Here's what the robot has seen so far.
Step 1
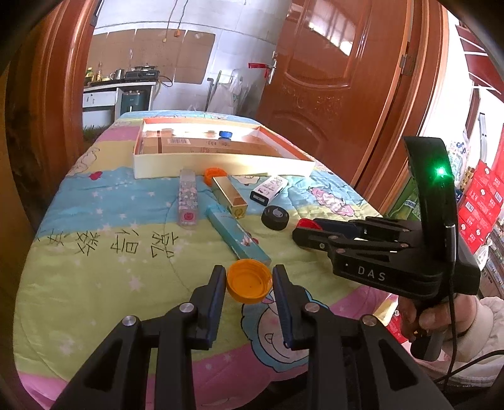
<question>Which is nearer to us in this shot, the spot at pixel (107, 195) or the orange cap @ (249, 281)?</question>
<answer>orange cap @ (249, 281)</answer>
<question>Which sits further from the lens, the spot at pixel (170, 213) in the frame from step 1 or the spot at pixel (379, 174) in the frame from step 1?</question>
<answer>spot at pixel (379, 174) in the frame from step 1</answer>
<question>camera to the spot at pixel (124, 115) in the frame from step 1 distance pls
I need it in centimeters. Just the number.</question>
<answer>49.4</answer>
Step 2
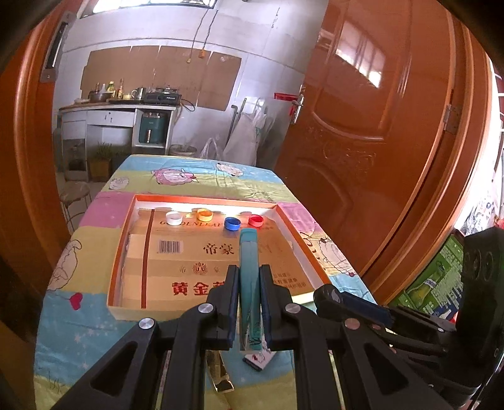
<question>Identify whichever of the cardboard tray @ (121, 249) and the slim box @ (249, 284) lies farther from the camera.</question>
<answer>cardboard tray</answer>
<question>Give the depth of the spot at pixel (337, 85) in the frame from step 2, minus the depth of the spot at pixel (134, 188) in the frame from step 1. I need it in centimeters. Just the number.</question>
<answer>46.5</answer>
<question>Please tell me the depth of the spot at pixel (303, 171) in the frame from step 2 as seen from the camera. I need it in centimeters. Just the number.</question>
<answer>94.1</answer>
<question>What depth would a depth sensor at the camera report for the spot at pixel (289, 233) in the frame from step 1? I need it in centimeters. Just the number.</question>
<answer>20.6</answer>
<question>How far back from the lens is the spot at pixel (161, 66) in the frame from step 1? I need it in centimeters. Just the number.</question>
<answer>139.4</answer>
